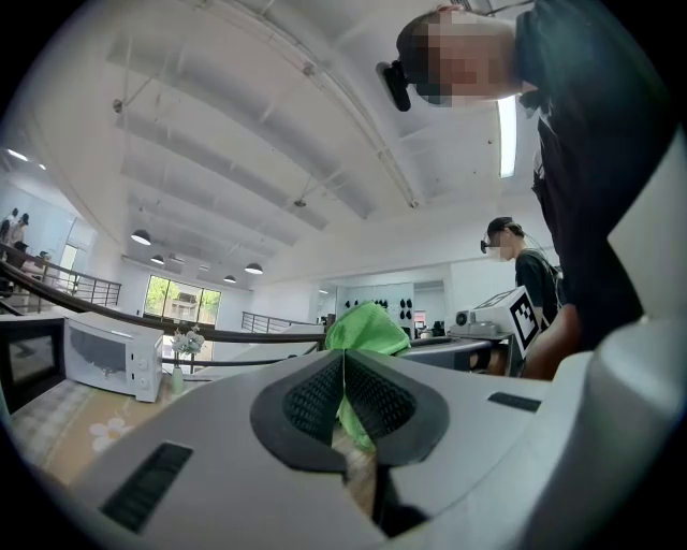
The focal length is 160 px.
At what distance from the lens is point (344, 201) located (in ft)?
10.266

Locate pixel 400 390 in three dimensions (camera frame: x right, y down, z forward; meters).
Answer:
(0.025, 0.052, 0.060)

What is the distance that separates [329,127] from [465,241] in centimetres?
273.5

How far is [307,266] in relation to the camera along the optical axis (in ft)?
14.953

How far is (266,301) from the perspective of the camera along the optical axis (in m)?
5.586

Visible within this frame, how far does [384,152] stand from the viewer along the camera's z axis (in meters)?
1.917

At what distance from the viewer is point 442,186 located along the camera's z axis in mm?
2422

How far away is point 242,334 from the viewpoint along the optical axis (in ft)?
3.267

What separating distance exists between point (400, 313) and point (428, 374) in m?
4.801

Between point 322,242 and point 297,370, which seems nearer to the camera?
point 297,370

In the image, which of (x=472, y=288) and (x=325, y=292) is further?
(x=325, y=292)

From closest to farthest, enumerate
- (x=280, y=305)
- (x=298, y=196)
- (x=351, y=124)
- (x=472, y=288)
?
(x=351, y=124) → (x=472, y=288) → (x=298, y=196) → (x=280, y=305)

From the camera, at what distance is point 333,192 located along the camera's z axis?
9.523 ft

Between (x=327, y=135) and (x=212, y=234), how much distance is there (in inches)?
180.06

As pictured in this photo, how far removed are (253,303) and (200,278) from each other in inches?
89.86

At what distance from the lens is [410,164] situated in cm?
209.9

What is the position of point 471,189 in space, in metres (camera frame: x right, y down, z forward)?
(2.317, -1.513, 2.282)

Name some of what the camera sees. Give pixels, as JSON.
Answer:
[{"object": "microwave", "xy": [102, 360]}]
